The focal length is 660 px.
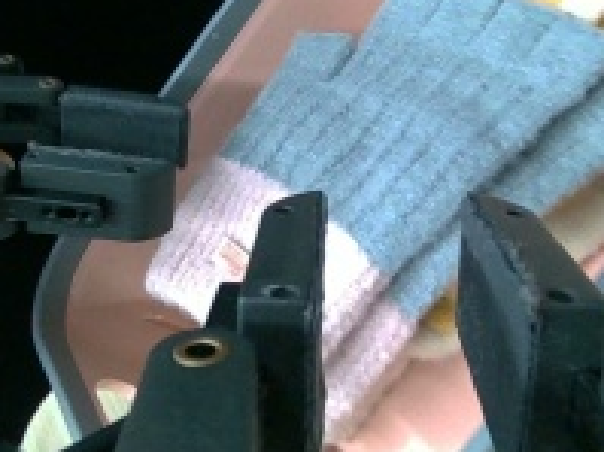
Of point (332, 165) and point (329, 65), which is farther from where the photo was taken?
point (329, 65)

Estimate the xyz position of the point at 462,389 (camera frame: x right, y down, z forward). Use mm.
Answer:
(57, 57, 232)

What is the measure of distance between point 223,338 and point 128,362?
0.719 ft

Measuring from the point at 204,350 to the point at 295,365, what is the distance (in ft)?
0.034

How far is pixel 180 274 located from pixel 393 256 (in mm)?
78

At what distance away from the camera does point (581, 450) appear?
7.4 cm

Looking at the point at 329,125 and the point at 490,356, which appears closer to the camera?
the point at 490,356

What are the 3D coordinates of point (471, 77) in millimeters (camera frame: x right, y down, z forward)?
(54, -47, 205)

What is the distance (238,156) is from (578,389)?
17.6cm

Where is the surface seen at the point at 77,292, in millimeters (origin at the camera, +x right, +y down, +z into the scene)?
(-90, 27, 271)

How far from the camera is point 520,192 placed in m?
0.188

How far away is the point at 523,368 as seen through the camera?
75mm

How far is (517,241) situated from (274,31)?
0.208 metres

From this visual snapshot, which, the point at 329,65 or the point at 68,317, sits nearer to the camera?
the point at 329,65

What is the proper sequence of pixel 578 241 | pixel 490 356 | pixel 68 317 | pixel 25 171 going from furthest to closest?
pixel 68 317, pixel 578 241, pixel 25 171, pixel 490 356

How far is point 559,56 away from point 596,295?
0.142m

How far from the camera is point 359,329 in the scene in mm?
194

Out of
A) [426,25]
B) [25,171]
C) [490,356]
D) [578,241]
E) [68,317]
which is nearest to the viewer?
[490,356]

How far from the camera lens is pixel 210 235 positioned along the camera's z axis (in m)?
0.226

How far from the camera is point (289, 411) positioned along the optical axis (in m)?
0.075

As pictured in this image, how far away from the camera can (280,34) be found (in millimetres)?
276

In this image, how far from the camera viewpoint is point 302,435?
0.076 metres

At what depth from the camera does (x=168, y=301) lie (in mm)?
226
